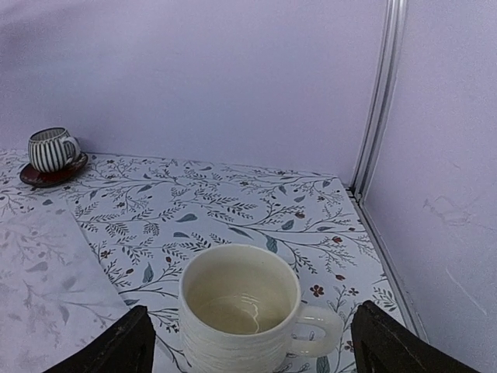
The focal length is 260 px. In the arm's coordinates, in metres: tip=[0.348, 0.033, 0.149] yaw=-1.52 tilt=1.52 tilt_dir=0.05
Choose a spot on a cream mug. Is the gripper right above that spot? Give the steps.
Cream mug: pixel (242, 307)
Spot straight below the gripper: below the picture
Offset right in the picture ≈ 0.002 m
Offset up in the picture ≈ 0.098 m
Picture right, in the arm's axes = (cos(yaw), sin(yaw)) = (cos(-1.52), sin(-1.52)) = (0.051, -0.999)
Picture up, in the arm's axes = (-sin(yaw), cos(yaw)) = (0.999, 0.051)
Move = offset right × picture right + offset up × picture up = 0.002 × (0.051, -0.999) + 0.098 × (0.999, 0.051) = (0.098, 0.003) m
Goal = tip + move = (0.348, 0.033) + (0.098, 0.003) = (0.446, 0.036) m
Length of the move = √(0.098² + 0.003²) = 0.098 m
Lined up (within 0.02 m)? 0.098 ≥ 0.02, so no
